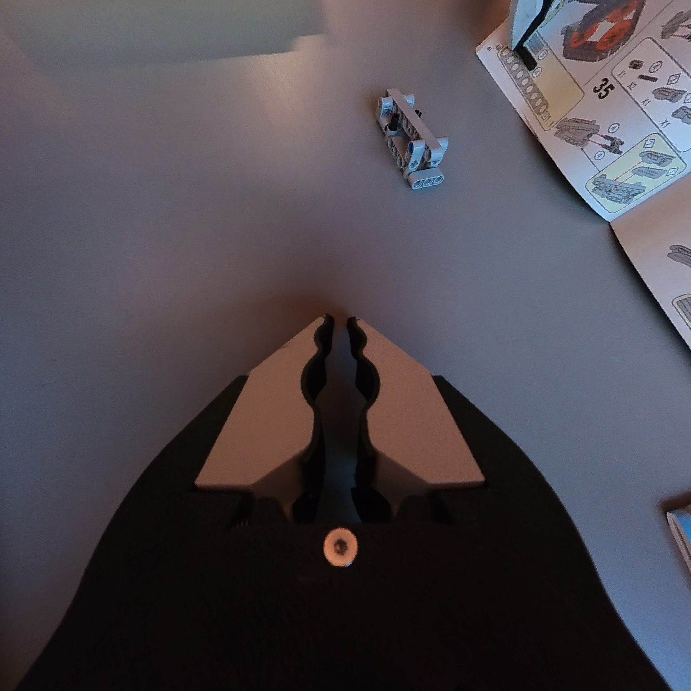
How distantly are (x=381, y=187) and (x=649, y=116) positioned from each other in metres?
0.153

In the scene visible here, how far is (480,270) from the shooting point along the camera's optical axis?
0.179 metres

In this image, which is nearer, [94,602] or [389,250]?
[94,602]

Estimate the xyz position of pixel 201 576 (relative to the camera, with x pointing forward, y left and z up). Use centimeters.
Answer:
(4.7, 2.3, -3.7)

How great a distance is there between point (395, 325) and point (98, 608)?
0.143 metres

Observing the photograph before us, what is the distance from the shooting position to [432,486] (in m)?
0.064

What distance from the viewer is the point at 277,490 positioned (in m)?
0.067

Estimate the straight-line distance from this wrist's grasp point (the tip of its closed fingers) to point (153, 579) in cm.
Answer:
12.1

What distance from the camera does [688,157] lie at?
6.48 inches

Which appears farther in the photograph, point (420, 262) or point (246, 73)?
point (246, 73)

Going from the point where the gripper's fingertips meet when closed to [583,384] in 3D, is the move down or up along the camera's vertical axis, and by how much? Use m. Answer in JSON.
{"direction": "down", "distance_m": 0.035}

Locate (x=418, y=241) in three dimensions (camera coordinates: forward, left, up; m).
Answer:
(0.179, -0.045, 0.064)

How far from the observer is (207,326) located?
0.146m

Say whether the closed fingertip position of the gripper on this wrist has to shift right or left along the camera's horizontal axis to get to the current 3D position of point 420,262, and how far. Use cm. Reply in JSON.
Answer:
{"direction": "right", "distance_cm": 4.7}

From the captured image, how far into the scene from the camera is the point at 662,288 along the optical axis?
0.589 ft

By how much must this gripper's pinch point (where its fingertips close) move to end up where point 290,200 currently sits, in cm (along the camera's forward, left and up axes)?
(2.2, 3.2, 7.4)

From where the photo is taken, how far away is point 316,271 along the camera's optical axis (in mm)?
163

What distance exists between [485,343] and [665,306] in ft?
0.399

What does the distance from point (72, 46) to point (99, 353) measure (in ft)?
0.688

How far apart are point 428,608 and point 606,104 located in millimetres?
270

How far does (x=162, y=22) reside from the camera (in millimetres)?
202

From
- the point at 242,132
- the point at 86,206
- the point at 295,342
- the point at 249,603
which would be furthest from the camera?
the point at 242,132

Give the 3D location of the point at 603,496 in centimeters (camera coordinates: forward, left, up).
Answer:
(14.8, -13.1, -7.7)

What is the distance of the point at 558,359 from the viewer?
0.551 feet

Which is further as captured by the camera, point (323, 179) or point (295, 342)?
point (323, 179)

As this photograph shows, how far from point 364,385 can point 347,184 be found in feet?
0.460

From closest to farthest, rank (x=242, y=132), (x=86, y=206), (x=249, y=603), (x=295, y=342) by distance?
(x=249, y=603) < (x=295, y=342) < (x=86, y=206) < (x=242, y=132)
